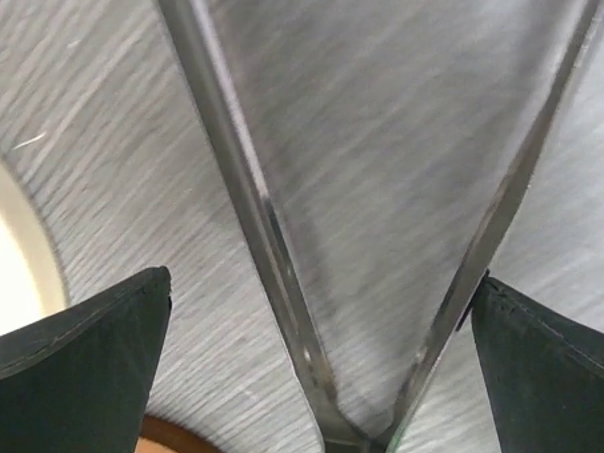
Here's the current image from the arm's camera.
For the spot at pixel <482, 392> and the spot at pixel <131, 315>, whose distance to the camera is larger?
1) the spot at pixel <482, 392> 2) the spot at pixel <131, 315>
Answer: 1)
Check whether the distance from the camera to the spot at pixel <550, 132> is below 290 mm.
1) Yes 2) No
Answer: 1)
Work out whether the spot at pixel <84, 385> or the spot at pixel <534, 8> is the more distant one.
1) the spot at pixel <534, 8> 2) the spot at pixel <84, 385>
Answer: 1)
Depth to the spot at pixel <511, 273>, please.
1) 80 mm 2) 152 mm 3) 42 mm
Answer: 2)
From where this photo was taken, how far away is the spot at pixel <126, 155>?
1) 165 mm 2) 358 mm
Answer: 1)
